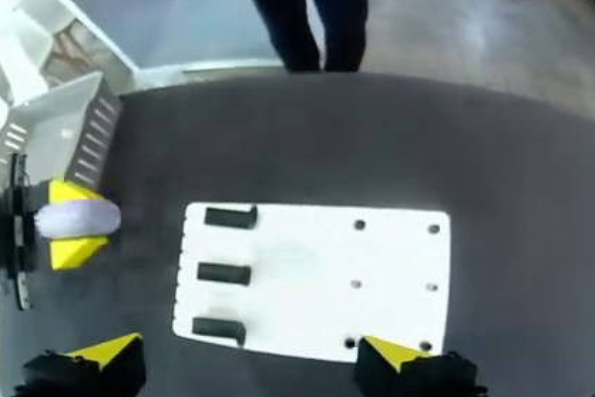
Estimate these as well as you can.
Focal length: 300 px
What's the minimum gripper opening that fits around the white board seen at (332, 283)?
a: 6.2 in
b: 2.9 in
a
